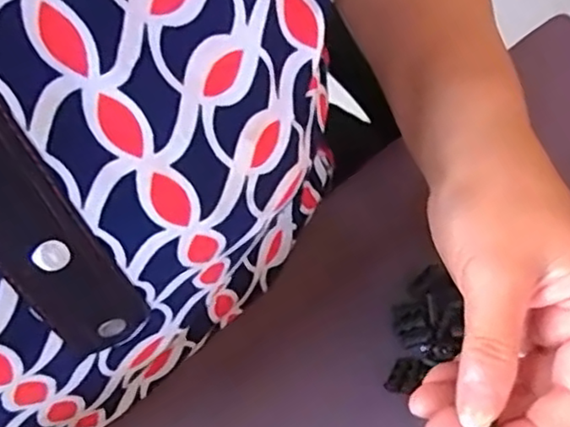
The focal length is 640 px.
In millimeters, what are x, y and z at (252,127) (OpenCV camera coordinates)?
(-11, -29, 224)

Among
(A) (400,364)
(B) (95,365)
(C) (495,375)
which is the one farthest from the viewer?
(A) (400,364)

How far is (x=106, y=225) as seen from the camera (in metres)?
0.216

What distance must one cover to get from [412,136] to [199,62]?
4.76 inches

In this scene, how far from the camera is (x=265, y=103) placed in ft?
0.745

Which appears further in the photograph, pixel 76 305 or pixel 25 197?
pixel 76 305

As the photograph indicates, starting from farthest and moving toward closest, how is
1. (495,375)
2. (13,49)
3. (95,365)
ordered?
(95,365)
(495,375)
(13,49)

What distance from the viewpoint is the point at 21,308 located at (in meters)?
0.214

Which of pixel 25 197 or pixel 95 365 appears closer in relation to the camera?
pixel 25 197

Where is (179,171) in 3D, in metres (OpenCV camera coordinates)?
(-0.034, -0.013, 0.216)

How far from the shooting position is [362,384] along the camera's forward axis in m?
0.307

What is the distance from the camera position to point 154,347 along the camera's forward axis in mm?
275

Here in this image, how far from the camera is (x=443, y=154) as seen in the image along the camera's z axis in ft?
0.850

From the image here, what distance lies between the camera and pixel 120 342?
10.05 inches

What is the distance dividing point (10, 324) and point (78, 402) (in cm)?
6.5

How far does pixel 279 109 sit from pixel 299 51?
2.2 cm

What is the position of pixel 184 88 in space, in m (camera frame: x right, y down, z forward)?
(-0.031, -0.039, 0.213)

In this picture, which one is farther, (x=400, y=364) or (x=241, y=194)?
(x=400, y=364)

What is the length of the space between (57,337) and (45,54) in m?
0.094

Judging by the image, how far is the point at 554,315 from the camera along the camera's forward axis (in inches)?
8.86

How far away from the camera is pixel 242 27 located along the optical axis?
216 mm

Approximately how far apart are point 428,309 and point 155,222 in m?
0.155

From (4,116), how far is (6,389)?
0.310 ft
